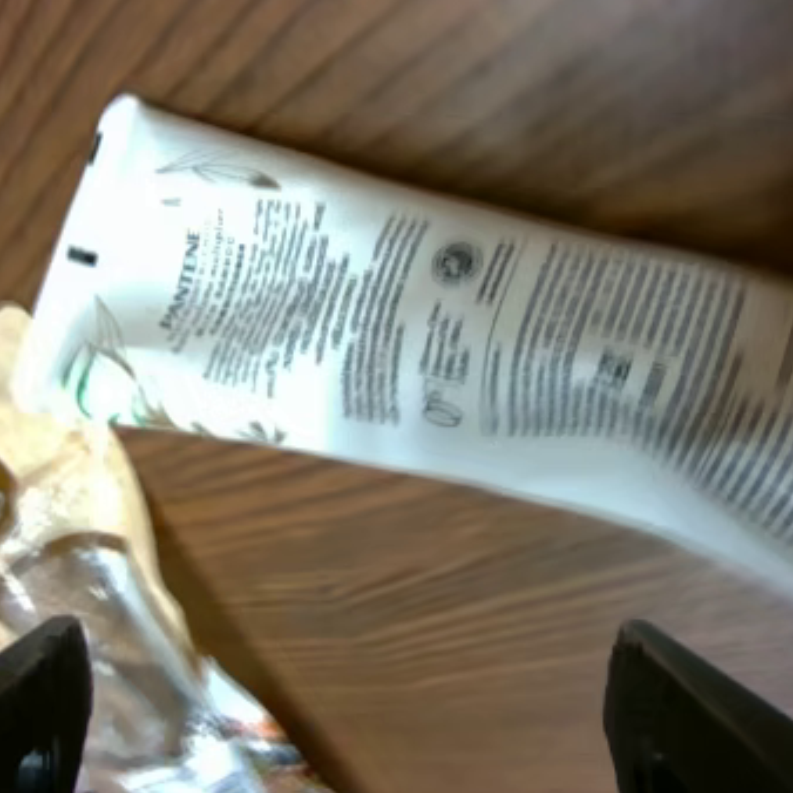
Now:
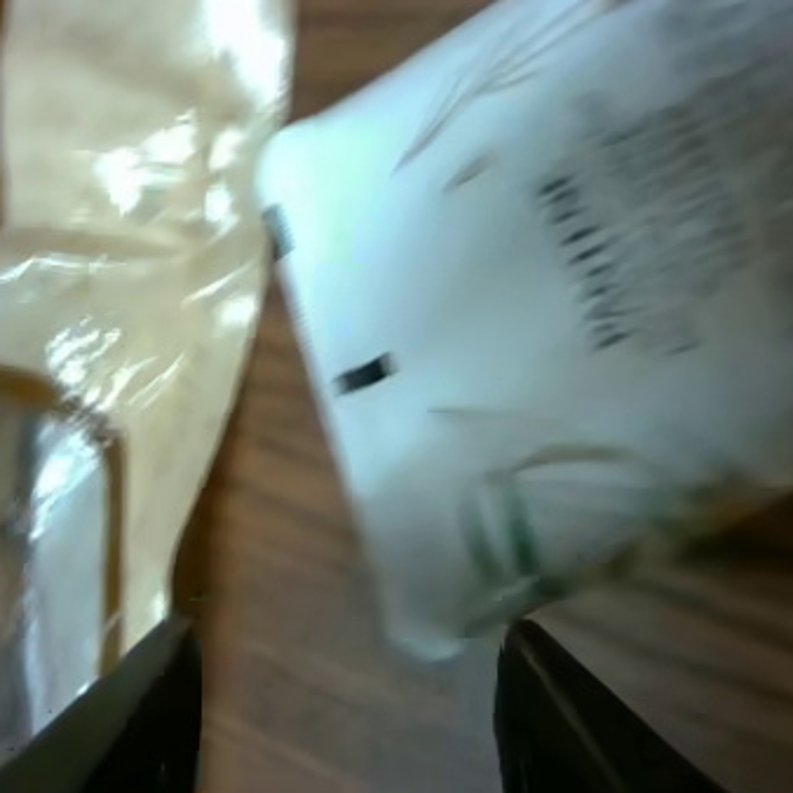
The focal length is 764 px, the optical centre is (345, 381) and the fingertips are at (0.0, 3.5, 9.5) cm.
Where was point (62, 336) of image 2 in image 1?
[63, 513]
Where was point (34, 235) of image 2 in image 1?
[28, 479]
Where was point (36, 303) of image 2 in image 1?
[46, 506]
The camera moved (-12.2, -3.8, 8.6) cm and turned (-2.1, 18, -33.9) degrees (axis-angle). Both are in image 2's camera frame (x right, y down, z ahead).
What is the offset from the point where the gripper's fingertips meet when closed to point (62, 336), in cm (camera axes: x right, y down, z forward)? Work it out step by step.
Match in image 1: (63, 513)
Lens distortion: small
Without the rotation = (63, 513) rotated by (2.1, -18, 33.9) degrees = (-267, 215)
Disparity in x = -267 - 62 = -329 px
Pixels from centre = -267 - 345 = -612 px
Depth = (focal length × move right - pixels from centre × move ahead) / disparity = (764 × (-12.2) - (-612) × 8.6) / (-329) = (-9320.8 - (-5263.2)) / (-329) = -4057.6 / (-329) = 12.3 cm
Right of the camera = (x - centre x) × depth / focal length = (62 - 345) × 12.3 / 764 = -4.6 cm
Down from the camera = (y - centre y) × depth / focal length = (336 - 381) × 12.3 / 764 = -0.7 cm
From the fingertips = (right, down, depth) - fingertips = (-4.6, -0.7, 12.3) - (0.0, 3.5, 9.5) = (-4.6, -4.2, 2.8) cm
Is that point where the fingertips would close? no
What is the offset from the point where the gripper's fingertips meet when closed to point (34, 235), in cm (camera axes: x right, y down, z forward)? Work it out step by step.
Match in image 1: (28, 479)
Lens distortion: small
Without the rotation = (28, 479) rotated by (2.1, -18, 33.9) degrees = (-286, 155)
Disparity in x = -286 - 34 = -320 px
Pixels from centre = -286 - 345 = -631 px
Depth = (focal length × move right - pixels from centre × move ahead) / disparity = (764 × (-12.2) - (-631) × 8.6) / (-320) = (-9320.8 - (-5426.6)) / (-320) = -3894.2 / (-320) = 12.2 cm
Right of the camera = (x - centre x) × depth / focal length = (34 - 345) × 12.2 / 764 = -5.0 cm
Down from the camera = (y - centre y) × depth / focal length = (235 - 381) × 12.2 / 764 = -2.3 cm
From the fingertips = (right, down, depth) - fingertips = (-5.0, -2.3, 12.2) - (0.0, 3.5, 9.5) = (-5.0, -5.8, 2.7) cm
Is that point where the fingertips would close? no
